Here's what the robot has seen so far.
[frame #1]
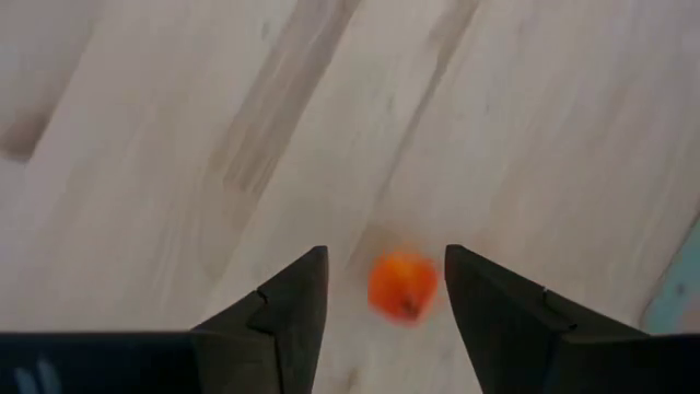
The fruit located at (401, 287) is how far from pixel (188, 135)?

10.9 centimetres

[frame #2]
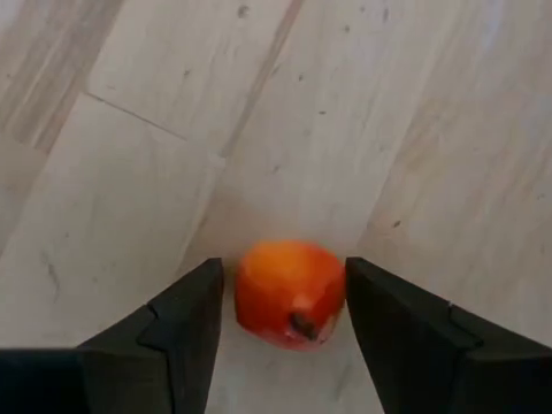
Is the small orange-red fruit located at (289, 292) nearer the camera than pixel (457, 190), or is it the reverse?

the small orange-red fruit located at (289, 292)

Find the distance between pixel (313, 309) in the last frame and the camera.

9.3 centimetres

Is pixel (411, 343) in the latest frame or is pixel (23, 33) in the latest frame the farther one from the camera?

pixel (23, 33) in the latest frame

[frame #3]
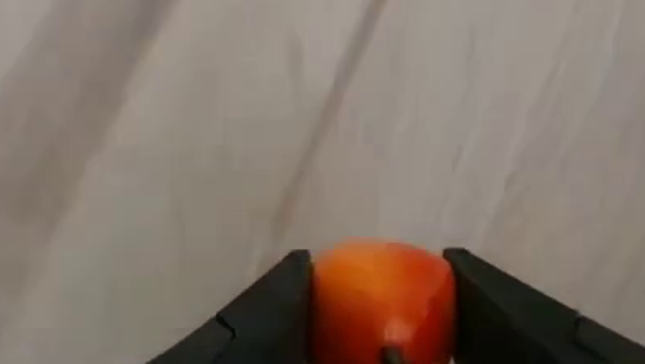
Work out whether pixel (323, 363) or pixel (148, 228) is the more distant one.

pixel (148, 228)

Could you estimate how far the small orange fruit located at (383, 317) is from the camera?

8.4 centimetres

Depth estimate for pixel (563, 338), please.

6.7 centimetres

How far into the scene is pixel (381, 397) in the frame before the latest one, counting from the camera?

8.6 centimetres

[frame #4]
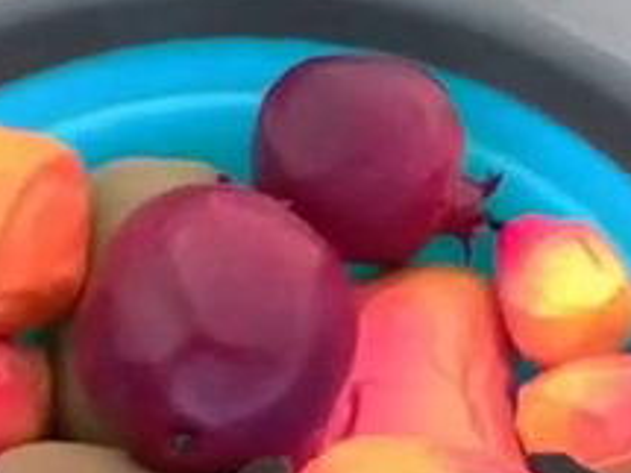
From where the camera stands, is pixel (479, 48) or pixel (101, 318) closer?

pixel (101, 318)

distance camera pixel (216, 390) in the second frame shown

10.9 centimetres

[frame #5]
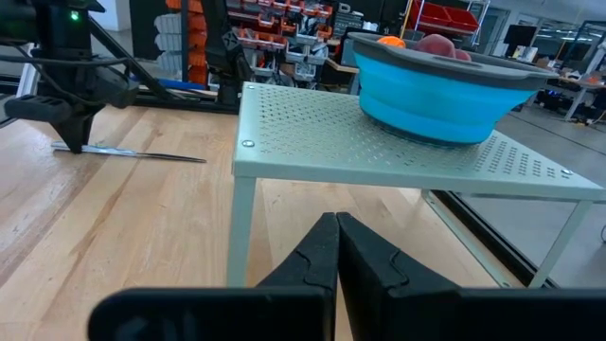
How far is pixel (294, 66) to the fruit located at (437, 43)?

208.6 centimetres

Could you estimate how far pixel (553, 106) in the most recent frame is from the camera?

525.1 centimetres

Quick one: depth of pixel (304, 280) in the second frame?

9.4 centimetres

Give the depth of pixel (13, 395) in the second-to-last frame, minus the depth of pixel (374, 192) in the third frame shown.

4.8 centimetres

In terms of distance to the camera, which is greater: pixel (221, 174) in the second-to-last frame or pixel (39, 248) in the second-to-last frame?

pixel (221, 174) in the second-to-last frame

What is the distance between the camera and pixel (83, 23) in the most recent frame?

39.6 centimetres

